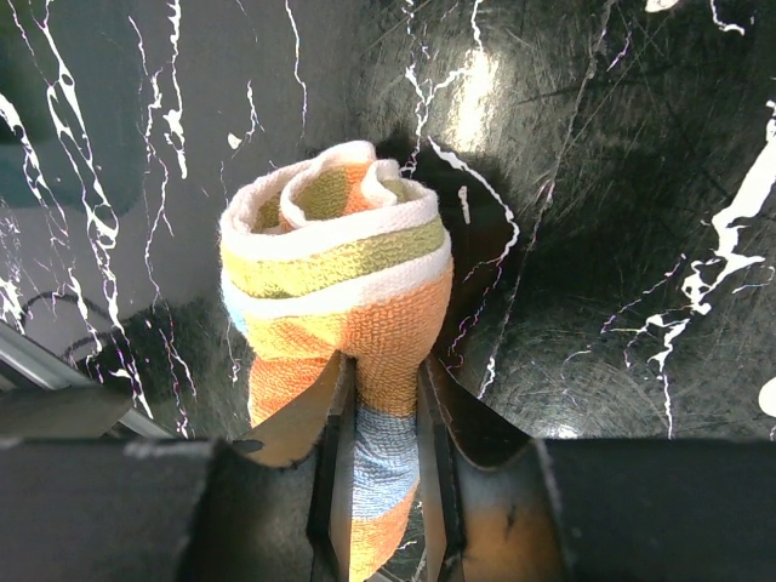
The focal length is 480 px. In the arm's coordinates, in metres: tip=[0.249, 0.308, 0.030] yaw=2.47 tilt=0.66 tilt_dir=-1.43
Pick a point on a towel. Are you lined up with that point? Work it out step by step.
Towel: pixel (337, 257)
Spot straight below the gripper: (419, 328)
Gap right in the image: about 0.002 m
Gap up in the image: about 0.042 m
Image right, in the arm's axes = (cos(yaw), sin(yaw)) = (cos(2.47), sin(2.47)) = (-0.783, 0.622)
Image up, in the arm's axes = (-sin(yaw), cos(yaw)) = (-0.622, -0.783)
Move = gap right * image right + gap up * image up = 0.002 * (-0.783, 0.622) + 0.042 * (-0.622, -0.783) = (-0.028, -0.032) m
Target = tip + move = (0.249, 0.308) + (-0.028, -0.032) = (0.221, 0.276) m
Length of the move = sqrt((-0.028)^2 + (-0.032)^2) = 0.043 m
Lined up (within 0.02 m)? 0.043 >= 0.02, so no
